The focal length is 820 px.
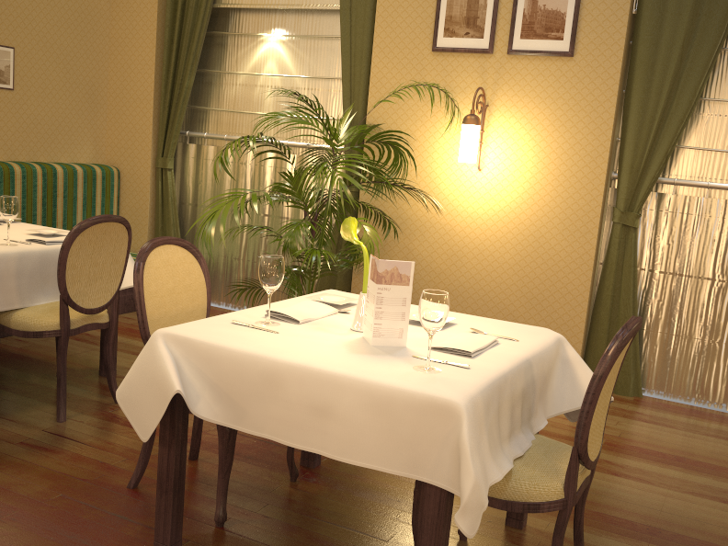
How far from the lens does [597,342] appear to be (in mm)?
5061

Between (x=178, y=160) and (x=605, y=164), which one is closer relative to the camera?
(x=605, y=164)

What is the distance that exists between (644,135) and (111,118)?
4135 mm

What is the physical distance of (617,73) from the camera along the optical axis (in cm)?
483

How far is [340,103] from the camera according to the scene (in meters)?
5.93

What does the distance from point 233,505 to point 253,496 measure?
0.10 meters

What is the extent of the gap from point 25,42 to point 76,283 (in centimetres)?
294

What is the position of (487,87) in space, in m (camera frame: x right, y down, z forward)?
(0.79, -1.17, 5.19)

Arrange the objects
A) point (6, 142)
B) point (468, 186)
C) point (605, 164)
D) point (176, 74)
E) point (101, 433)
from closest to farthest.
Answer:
1. point (101, 433)
2. point (605, 164)
3. point (468, 186)
4. point (6, 142)
5. point (176, 74)

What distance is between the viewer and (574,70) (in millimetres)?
4937

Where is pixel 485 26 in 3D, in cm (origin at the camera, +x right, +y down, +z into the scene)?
(77, -155, 514)

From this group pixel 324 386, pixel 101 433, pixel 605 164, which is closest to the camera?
pixel 324 386

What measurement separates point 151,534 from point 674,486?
228 centimetres

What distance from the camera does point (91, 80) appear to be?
6444mm

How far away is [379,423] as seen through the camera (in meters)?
2.18

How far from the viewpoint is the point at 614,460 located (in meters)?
3.88

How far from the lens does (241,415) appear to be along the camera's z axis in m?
2.39

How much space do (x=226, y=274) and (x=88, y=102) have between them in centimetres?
172

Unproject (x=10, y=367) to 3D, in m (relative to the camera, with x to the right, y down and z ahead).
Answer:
(-1.93, 0.52, 4.47)

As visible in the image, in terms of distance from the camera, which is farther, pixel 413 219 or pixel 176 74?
pixel 176 74

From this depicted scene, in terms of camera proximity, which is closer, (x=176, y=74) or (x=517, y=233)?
(x=517, y=233)

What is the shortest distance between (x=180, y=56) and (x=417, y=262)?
250cm

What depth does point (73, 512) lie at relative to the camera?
2884 mm
